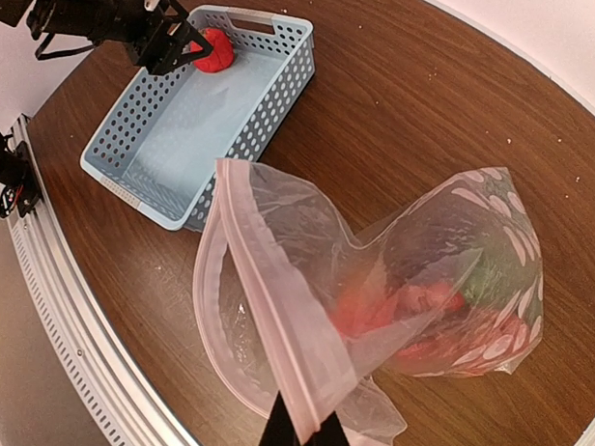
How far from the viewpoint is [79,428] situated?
34.8 cm

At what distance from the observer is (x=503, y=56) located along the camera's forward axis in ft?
1.263

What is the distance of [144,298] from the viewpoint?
38.5 cm

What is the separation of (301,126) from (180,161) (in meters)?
0.172

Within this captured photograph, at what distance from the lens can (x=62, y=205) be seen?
1.511ft

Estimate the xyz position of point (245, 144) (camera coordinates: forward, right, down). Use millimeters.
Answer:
(356, -58, -88)

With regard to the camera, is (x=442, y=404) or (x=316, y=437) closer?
(x=316, y=437)

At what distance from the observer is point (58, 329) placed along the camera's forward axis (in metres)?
0.397

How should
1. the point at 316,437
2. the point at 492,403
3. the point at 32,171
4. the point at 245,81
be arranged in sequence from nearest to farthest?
the point at 316,437, the point at 492,403, the point at 245,81, the point at 32,171

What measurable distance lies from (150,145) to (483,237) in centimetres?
46.2

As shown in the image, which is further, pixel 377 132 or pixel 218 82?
pixel 218 82

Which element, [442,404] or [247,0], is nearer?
[442,404]

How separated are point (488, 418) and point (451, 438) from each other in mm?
47

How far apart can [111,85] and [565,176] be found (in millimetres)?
756

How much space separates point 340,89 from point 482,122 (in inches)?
7.67

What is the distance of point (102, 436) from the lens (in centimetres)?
34.0

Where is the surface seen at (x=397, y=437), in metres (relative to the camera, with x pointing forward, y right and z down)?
(0.289, 0.106, 0.232)

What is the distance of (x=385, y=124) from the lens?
1.270ft

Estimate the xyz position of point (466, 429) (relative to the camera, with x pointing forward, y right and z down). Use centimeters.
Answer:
(27.6, 18.3, 22.6)

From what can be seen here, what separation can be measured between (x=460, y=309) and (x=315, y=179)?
218mm

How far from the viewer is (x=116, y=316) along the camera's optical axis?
0.386 meters

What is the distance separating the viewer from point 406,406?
0.976ft

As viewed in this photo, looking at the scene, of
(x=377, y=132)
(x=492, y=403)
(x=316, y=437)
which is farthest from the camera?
(x=377, y=132)
